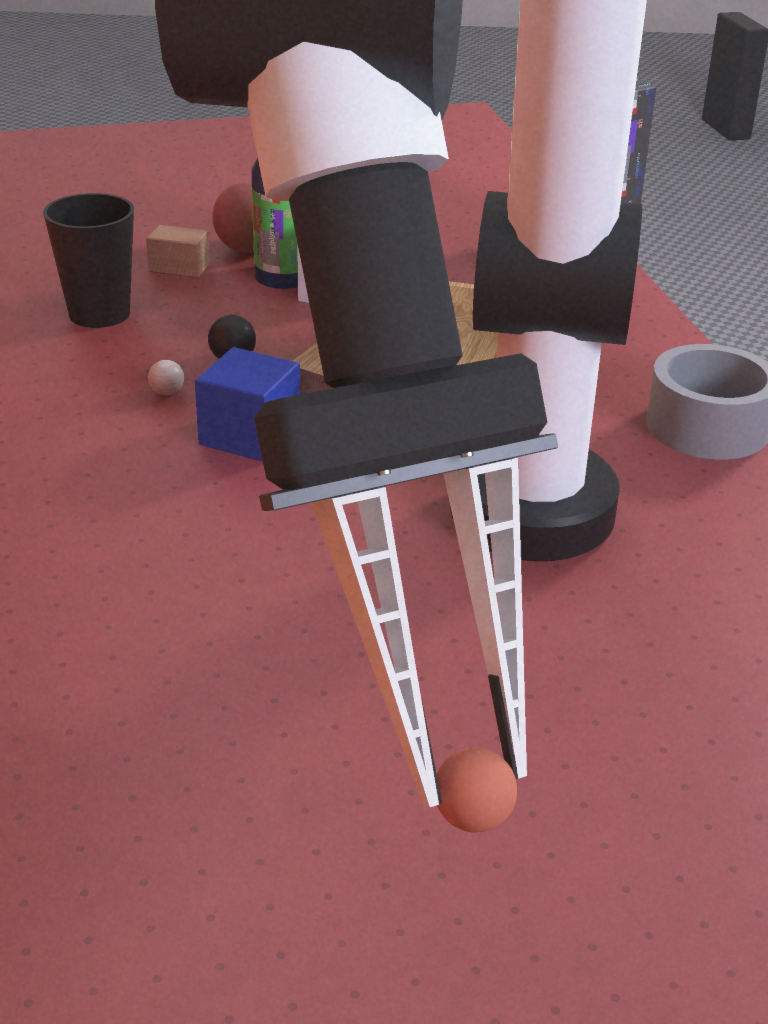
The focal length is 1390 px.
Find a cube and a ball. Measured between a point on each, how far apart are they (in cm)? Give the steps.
Cube: pixel (240, 398), depth ~ 101.4 cm
Ball: pixel (166, 377), depth ~ 109.7 cm
Offset in the image plane ~ 7.1 cm
Depth offset = 109.7 - 101.4 = 8.3 cm
Straight-line distance = sqrt(offset in the image plane**2 + depth offset**2) = sqrt(7.1**2 + 8.3**2) = 10.9 cm
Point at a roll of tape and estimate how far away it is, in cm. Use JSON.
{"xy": [705, 415], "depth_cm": 103.6}
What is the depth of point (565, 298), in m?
0.842
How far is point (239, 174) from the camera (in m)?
1.512
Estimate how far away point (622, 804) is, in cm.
76.1
